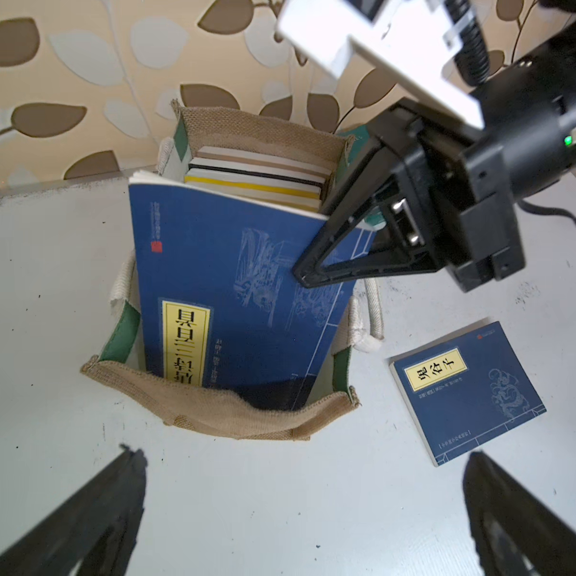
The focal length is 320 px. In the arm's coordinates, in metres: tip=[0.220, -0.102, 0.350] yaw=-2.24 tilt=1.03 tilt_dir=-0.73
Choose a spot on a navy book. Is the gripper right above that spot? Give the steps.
Navy book: pixel (471, 394)
Where the gripper would land: (273, 492)
Gap right in the picture: about 0.269 m
Gap up in the picture: about 0.110 m
Picture right, in the arm's axes = (cos(yaw), sin(yaw)) = (cos(-2.24), sin(-2.24)) = (-0.620, -0.784)
Picture up, in the arm's axes = (-sin(yaw), cos(yaw)) = (0.784, -0.620)
Move = gap right * picture right + gap up * picture up = 0.269 * (-0.620, -0.784) + 0.110 * (0.784, -0.620) = (-0.081, -0.279) m
Goal = tip + move = (0.220, -0.102) + (-0.081, -0.279) = (0.139, -0.381) m
Length of the move = sqrt((-0.081)^2 + (-0.279)^2) = 0.291 m
Lined up (within 0.02 m)? 0.291 >= 0.02, so no
